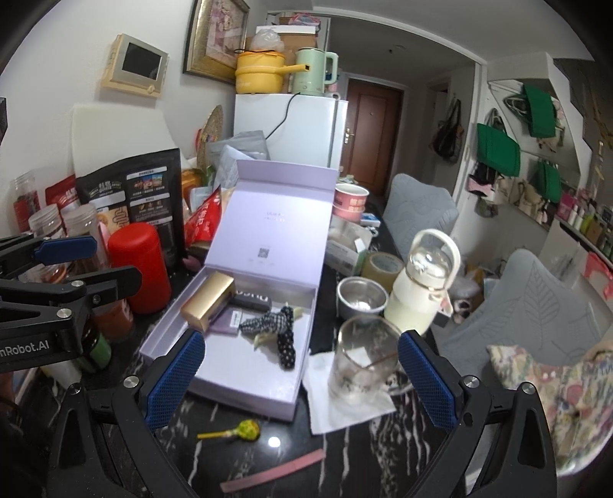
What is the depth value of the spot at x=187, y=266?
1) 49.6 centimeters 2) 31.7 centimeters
1) 49.6 centimeters
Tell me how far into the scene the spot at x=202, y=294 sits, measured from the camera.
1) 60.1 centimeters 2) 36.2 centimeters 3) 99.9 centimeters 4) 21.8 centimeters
2) 36.2 centimeters
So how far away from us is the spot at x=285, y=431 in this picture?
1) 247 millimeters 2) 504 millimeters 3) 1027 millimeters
1) 247 millimeters
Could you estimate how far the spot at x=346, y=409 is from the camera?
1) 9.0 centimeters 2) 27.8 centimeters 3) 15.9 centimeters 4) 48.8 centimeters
2) 27.8 centimeters
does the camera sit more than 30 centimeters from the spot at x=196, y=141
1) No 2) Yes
2) Yes
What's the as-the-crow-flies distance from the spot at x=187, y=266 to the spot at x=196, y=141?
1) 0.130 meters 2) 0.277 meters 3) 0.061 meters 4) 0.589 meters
4) 0.589 meters
